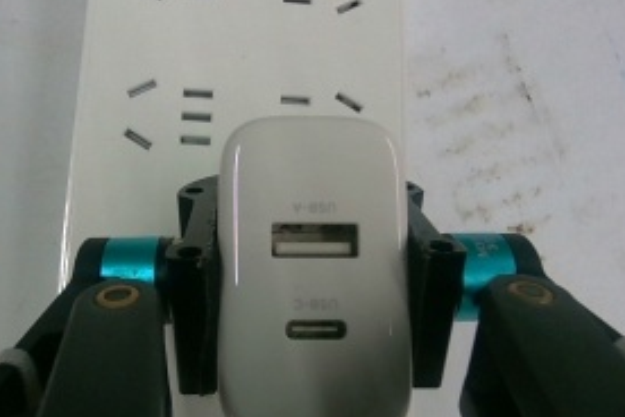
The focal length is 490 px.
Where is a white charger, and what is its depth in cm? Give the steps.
Location: (313, 313)
Edge pixels: (223, 282), (406, 282)
Apparent size = 406 − 223 = 183 px
True size ≈ 3.4 cm
Depth = focal length × true size / apparent size = 490 × 3.4 / 183 = 9.1 cm
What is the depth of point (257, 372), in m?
0.087
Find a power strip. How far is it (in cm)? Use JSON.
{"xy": [218, 50], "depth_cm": 12.9}
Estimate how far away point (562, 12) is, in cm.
17.4
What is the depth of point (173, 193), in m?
0.122
